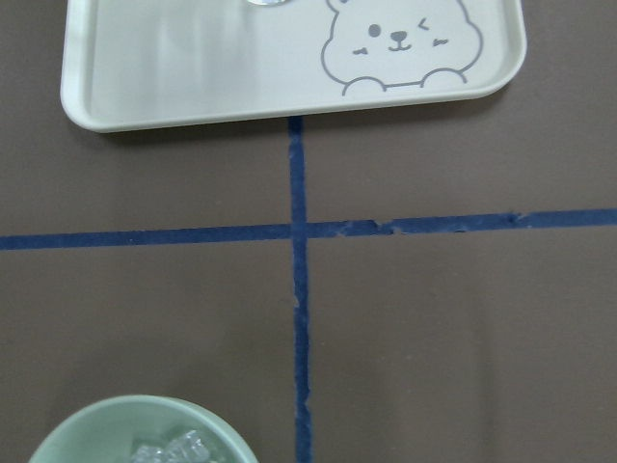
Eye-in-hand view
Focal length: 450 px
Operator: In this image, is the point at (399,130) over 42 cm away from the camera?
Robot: no
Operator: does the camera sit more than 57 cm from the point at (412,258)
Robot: no
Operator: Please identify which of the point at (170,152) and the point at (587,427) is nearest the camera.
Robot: the point at (587,427)
